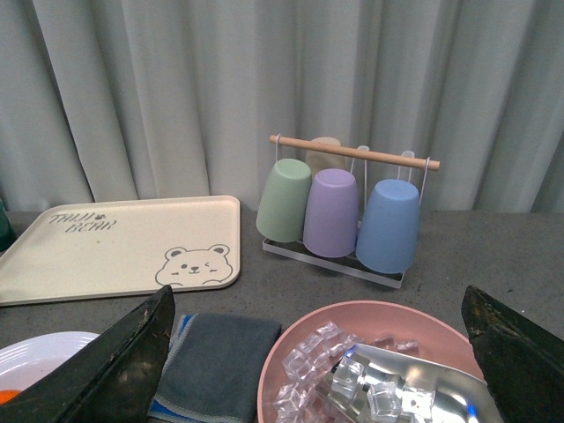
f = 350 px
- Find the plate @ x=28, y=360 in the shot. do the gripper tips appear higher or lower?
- Higher
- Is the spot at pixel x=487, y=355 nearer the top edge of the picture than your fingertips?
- No
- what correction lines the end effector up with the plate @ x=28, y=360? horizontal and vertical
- 29.3 cm to the left; 26.7 cm down
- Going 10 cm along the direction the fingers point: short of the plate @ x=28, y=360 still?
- Yes
